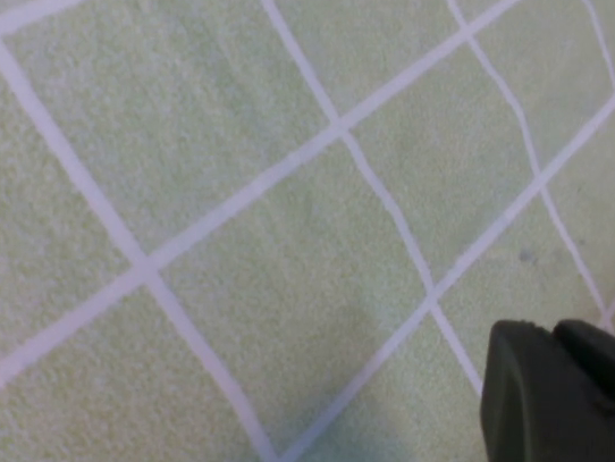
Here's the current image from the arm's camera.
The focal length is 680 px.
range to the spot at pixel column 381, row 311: 128 millimeters
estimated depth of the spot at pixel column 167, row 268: 104 millimeters
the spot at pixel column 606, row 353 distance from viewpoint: 87 millimeters
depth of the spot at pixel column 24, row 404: 89 millimeters
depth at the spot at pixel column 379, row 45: 138 millimeters
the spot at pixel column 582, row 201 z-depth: 174 millimeters
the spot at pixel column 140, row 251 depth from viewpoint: 101 millimeters
